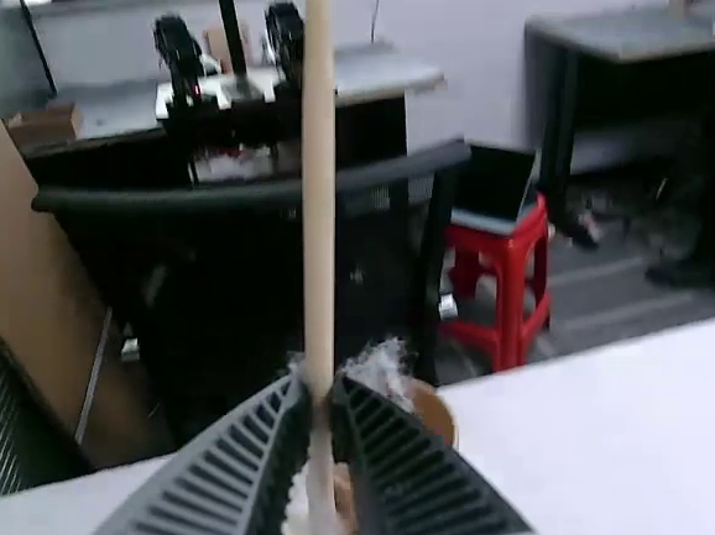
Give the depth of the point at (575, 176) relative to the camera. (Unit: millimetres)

Around 2643mm.

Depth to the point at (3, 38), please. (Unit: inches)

Around 63.8in.

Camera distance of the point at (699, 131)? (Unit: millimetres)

Around 2271mm.

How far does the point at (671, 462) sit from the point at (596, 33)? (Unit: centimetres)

Around 211.1cm.

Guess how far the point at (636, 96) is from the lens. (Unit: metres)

Around 2.505m.

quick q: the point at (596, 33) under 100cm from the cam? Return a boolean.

False

